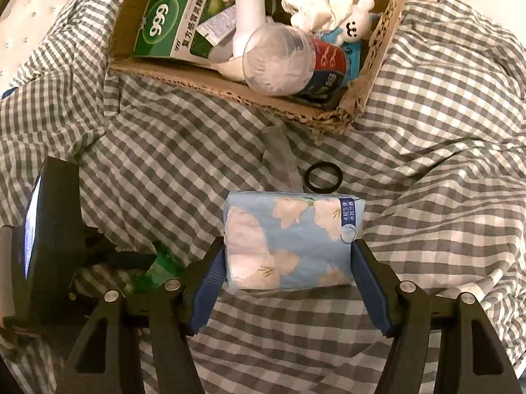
- Looking at the white plush toy, would the tissue pack have to come closer to the camera or go farther from it to end up there?
A. farther
B. closer
- A
- Looking at the frame, which way is the tissue pack from the white plush toy, up or down?
A. down
B. up
- A
- Is the tissue pack slimmer than 5.6 in?
A. Yes
B. No
- A
